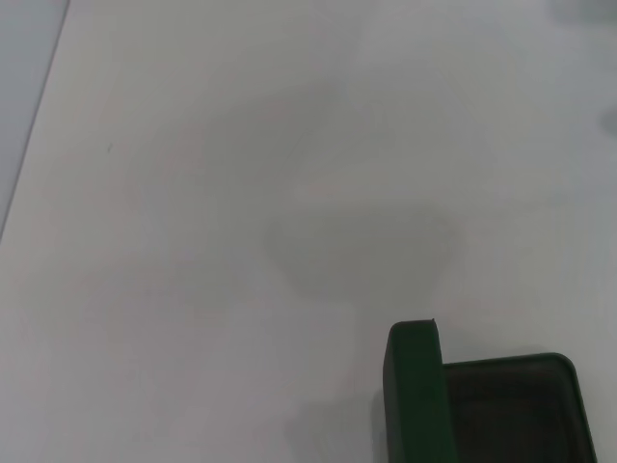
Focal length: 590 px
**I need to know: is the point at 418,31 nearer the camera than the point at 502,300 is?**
no

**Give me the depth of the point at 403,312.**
Somewhere near 30.4 centimetres.

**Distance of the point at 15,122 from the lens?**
The camera is 46.5 centimetres from the point at 15,122.

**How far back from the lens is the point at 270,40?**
The depth is 43.9 centimetres.

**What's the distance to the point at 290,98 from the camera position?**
Close to 40.3 centimetres.

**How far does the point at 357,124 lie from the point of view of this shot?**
Looks like 37.3 centimetres.

